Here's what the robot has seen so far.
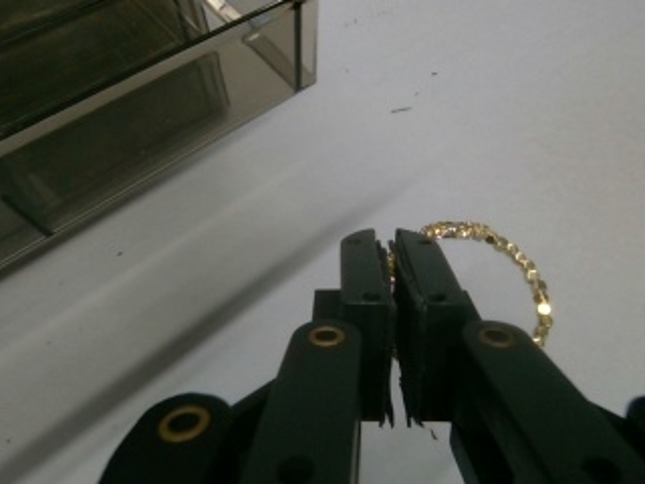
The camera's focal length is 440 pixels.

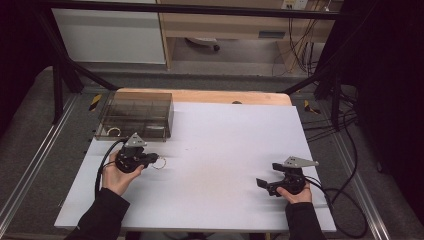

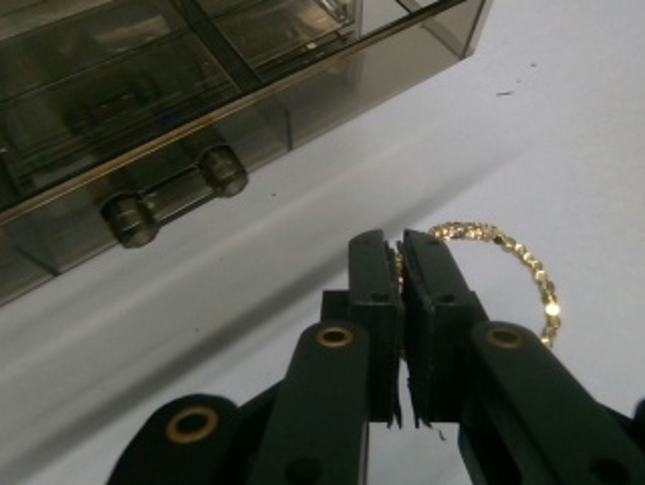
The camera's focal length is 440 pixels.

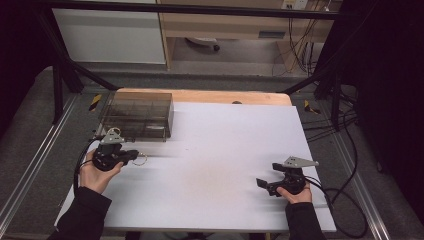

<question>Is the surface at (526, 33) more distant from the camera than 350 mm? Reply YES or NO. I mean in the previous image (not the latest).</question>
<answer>NO.</answer>
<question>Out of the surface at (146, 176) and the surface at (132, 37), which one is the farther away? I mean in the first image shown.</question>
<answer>Farther: the surface at (132, 37)</answer>
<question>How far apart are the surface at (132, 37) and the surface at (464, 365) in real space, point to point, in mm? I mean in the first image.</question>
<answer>My estimate is 158 mm.</answer>
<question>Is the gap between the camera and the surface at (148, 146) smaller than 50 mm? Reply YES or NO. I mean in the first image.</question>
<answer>NO.</answer>
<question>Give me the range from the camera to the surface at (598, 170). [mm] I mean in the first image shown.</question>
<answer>That's 196 mm.</answer>
